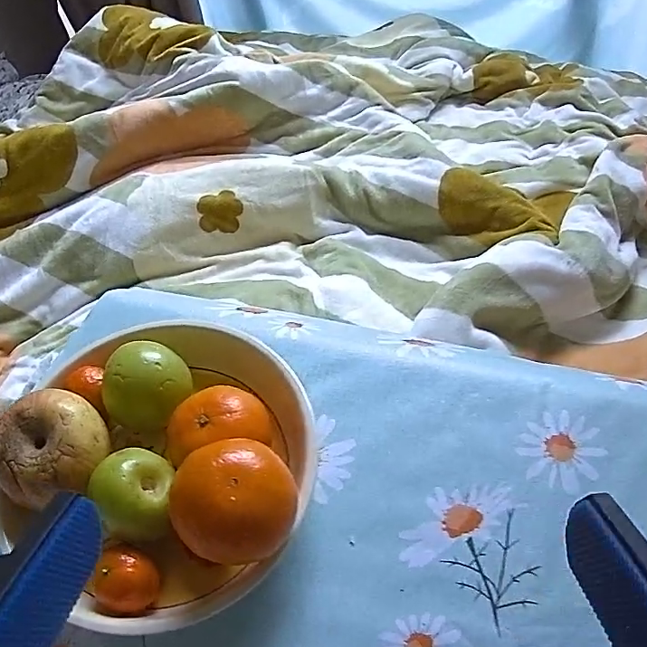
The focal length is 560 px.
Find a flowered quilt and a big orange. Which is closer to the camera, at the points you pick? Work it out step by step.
Flowered quilt: pixel (410, 179), depth ~ 71.6 cm
Big orange: pixel (234, 498), depth ~ 22.6 cm
Comparison: 22.6 < 71.6
Closer: big orange
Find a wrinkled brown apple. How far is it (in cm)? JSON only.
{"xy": [48, 449], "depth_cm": 26.9}
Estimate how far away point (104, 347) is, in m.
0.350
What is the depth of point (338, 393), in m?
0.349
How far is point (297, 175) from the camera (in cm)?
74.4
